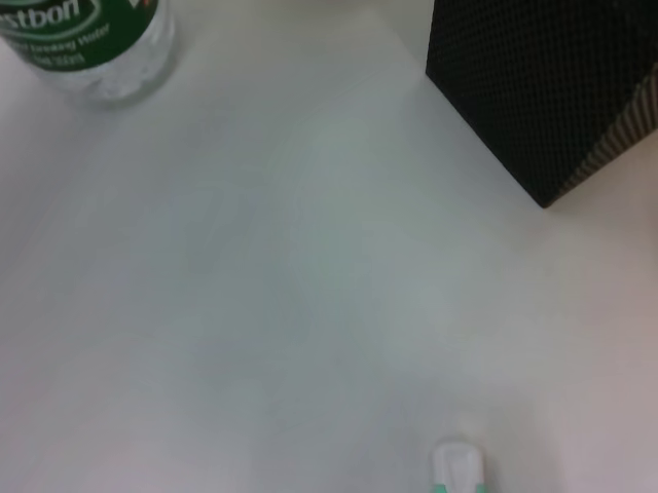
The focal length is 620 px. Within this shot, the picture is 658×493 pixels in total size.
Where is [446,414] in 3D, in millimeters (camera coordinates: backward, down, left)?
(-206, 55, -37)

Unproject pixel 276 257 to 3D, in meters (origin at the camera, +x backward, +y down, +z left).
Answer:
(-0.226, 0.003, 0.022)

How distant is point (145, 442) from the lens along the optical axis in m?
0.211

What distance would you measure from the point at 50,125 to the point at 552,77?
7.40 inches

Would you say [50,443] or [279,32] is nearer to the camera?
[50,443]

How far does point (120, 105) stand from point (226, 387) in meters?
0.120

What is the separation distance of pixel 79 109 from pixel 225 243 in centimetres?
8.4

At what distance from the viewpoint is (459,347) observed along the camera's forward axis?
0.212 m

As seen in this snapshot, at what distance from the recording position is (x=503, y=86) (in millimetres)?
197

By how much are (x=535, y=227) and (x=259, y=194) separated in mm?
101

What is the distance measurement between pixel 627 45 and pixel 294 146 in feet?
0.418

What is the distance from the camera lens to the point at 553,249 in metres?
0.220

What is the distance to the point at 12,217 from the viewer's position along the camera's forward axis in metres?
0.238

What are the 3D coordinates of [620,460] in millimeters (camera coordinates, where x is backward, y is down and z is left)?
(-199, 67, -90)

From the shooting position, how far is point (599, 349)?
209mm

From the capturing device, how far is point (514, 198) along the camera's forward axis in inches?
8.90

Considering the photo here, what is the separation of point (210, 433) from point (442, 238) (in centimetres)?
10.5

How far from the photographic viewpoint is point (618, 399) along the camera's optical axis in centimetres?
20.4

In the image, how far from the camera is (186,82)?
25.0 centimetres

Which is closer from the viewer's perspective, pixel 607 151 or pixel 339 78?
pixel 607 151

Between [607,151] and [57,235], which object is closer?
[607,151]
